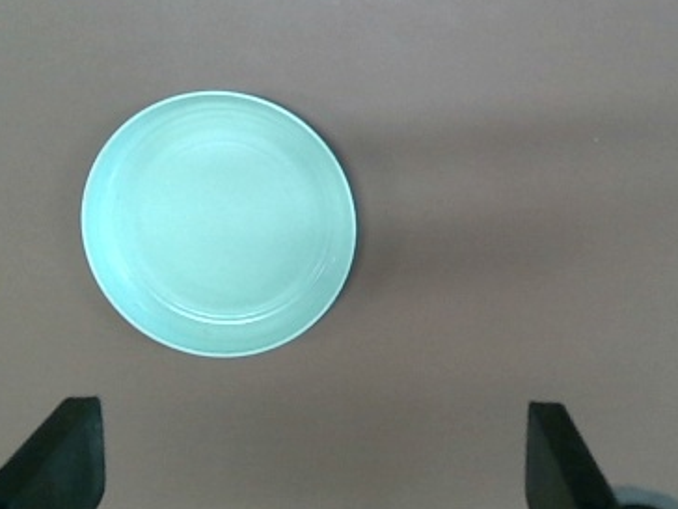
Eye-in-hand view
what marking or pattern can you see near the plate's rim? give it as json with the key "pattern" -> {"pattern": "concentric rings"}
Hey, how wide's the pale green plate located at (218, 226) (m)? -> About 0.200 metres.
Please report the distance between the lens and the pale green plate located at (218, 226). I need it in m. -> About 0.539 metres.
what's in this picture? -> a round, pale turquoise plate sits on a plain grayish-brown surface, with two dark gripper fingers poking in at the bottom corners.
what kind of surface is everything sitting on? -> a plain grayish-brown surface
